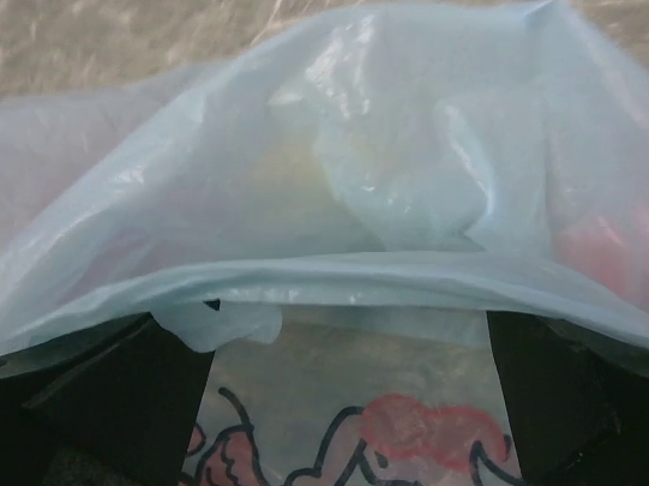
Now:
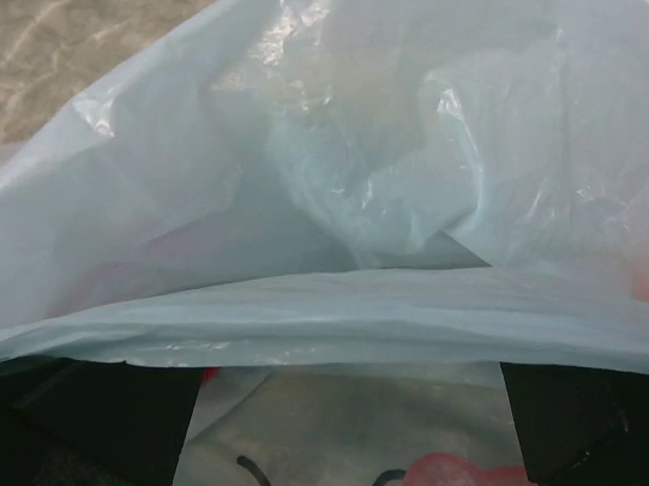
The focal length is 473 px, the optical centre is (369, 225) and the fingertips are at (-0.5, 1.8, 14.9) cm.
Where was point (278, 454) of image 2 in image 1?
[255, 387]
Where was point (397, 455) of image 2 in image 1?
[358, 394]
